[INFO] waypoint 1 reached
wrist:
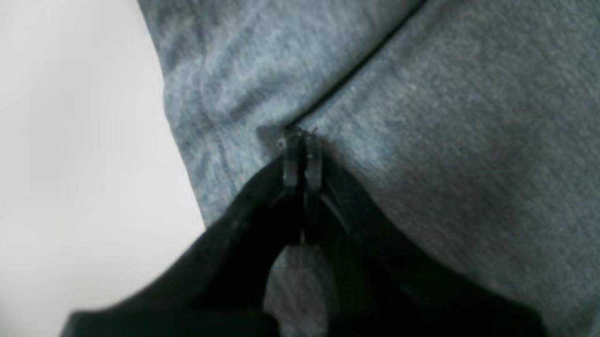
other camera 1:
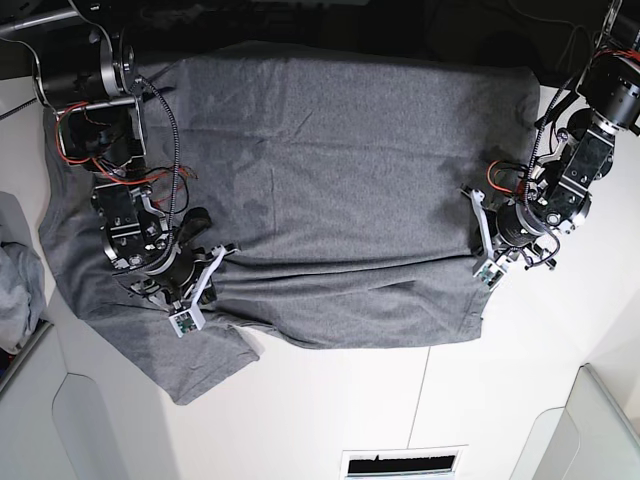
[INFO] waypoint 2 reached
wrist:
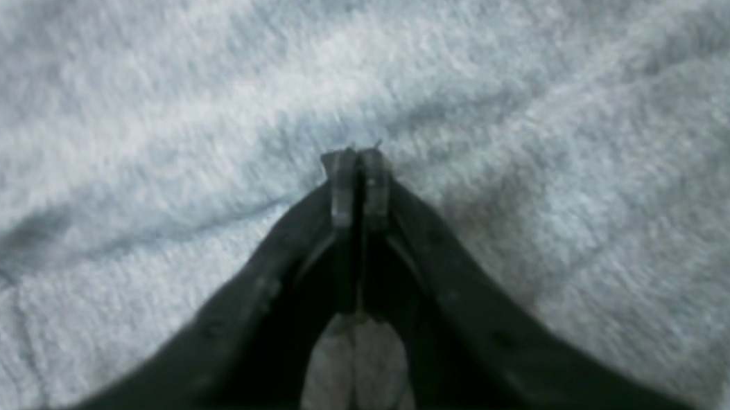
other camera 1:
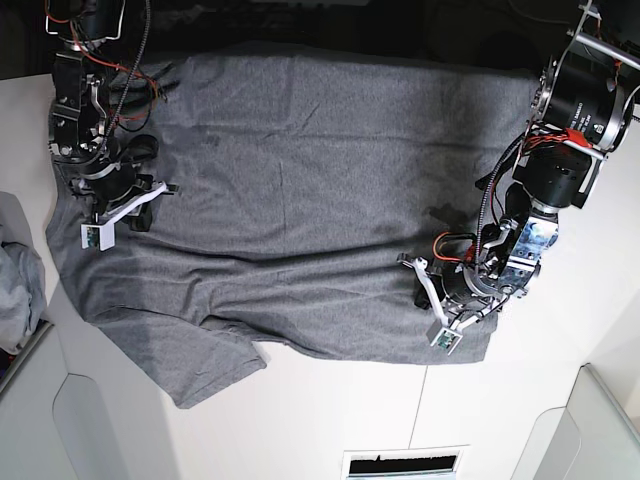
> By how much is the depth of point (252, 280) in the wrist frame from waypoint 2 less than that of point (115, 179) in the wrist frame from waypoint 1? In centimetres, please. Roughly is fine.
6 cm
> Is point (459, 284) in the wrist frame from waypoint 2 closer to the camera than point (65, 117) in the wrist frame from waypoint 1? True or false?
true
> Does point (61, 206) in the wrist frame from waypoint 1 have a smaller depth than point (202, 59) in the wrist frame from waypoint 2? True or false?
false
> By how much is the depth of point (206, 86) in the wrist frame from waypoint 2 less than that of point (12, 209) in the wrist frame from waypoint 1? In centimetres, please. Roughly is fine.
3 cm
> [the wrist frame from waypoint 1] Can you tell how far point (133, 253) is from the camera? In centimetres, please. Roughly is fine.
about 14 cm
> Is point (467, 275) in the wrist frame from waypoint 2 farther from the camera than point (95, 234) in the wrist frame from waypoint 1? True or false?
false
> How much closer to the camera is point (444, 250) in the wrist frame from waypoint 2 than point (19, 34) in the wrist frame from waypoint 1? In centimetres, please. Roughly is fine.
4 cm
